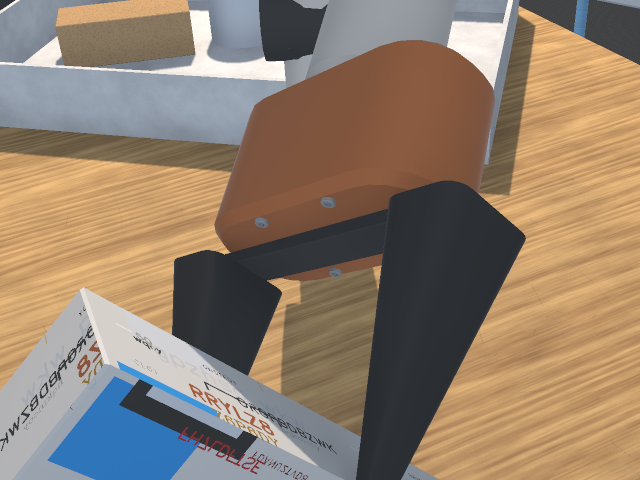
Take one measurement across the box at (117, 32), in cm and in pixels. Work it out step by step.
True size ≈ 15.8 cm
Edges: (58, 39), (190, 24)
Apparent size = √((190 - 58)² + (39 - 24)²) = 133 px
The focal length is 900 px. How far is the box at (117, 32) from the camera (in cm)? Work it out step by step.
Depth = focal length × true size / apparent size = 900 × 15.8 / 133 = 106.9 cm
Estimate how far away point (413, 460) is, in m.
0.569
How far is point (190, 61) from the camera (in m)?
1.105
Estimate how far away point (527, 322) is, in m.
0.673
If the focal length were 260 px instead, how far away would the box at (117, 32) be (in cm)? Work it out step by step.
Depth = focal length × true size / apparent size = 260 × 15.8 / 133 = 30.9 cm
